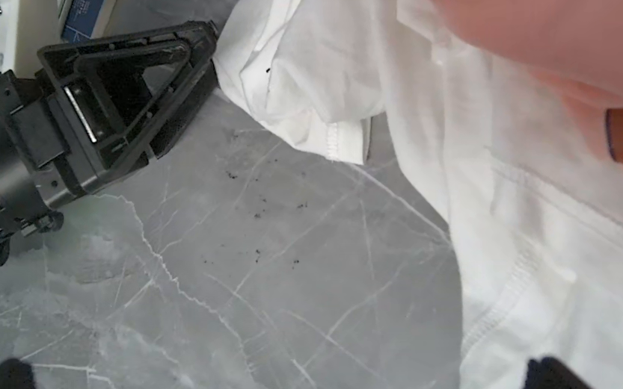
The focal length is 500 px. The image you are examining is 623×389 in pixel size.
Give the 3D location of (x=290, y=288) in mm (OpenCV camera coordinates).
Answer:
(-11, 43, 274)

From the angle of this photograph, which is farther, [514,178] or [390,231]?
[390,231]

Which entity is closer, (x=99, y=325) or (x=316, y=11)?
(x=316, y=11)

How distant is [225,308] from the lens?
0.294 metres

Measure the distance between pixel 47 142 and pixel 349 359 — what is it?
168 millimetres

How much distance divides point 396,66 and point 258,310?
0.477ft

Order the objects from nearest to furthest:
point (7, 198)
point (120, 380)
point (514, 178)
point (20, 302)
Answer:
point (514, 178)
point (7, 198)
point (120, 380)
point (20, 302)

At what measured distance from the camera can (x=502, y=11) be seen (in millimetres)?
148

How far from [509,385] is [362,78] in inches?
4.78

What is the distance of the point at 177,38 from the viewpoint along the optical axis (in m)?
0.229

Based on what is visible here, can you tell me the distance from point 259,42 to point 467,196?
0.414 ft

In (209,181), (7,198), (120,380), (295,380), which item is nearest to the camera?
(7,198)

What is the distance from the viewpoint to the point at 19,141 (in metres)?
0.219

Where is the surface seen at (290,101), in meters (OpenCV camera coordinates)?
(-0.010, -0.042, 0.231)

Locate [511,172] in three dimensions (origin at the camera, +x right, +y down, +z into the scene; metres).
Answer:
(0.069, -0.009, 0.182)

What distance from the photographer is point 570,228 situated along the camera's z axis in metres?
0.181

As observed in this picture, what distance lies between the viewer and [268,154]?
28.4cm

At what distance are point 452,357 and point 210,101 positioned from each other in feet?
0.607

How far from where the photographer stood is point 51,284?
0.372 meters

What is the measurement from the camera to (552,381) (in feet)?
0.314

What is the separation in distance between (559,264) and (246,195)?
0.529 feet

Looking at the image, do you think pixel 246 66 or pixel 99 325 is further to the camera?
pixel 99 325

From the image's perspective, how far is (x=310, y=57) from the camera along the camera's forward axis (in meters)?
0.211
